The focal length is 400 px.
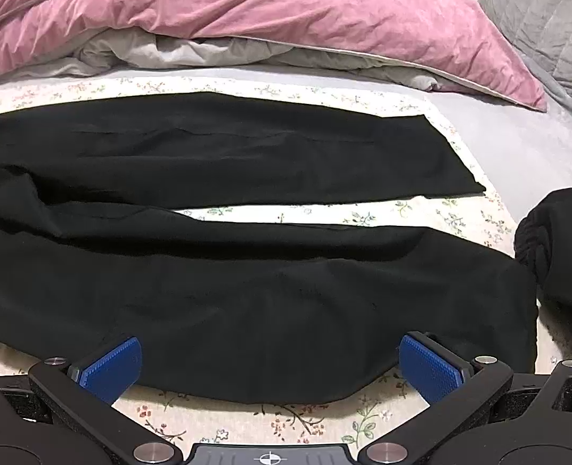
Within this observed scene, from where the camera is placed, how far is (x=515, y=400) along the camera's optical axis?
0.08 meters

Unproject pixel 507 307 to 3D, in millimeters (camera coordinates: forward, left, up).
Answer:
(359, -228, -74)

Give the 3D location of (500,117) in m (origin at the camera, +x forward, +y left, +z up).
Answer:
(0.760, -0.469, 0.253)

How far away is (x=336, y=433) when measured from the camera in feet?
0.86

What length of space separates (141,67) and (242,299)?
613 millimetres

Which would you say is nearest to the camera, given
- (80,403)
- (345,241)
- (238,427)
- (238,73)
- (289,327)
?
(80,403)

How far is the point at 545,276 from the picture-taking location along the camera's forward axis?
372 mm

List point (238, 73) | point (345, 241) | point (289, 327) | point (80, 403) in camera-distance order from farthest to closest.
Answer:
point (238, 73), point (345, 241), point (289, 327), point (80, 403)

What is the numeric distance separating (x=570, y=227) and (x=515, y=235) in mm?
91

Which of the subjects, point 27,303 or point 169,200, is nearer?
point 27,303

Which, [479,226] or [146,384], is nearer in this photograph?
[146,384]

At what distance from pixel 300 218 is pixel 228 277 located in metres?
0.12

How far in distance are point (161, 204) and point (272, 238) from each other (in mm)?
129

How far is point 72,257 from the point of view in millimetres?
341

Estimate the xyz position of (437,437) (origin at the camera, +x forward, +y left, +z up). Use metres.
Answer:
(0.060, -0.027, -0.036)

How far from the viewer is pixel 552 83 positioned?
3.127ft

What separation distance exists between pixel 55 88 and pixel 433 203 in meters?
0.70

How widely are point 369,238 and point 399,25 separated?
0.59 meters

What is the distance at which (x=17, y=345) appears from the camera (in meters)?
0.26

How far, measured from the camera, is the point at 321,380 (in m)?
0.29

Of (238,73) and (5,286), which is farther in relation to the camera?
(238,73)

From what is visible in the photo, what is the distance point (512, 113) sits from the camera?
2.611 feet

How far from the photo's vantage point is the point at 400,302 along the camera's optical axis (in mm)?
360
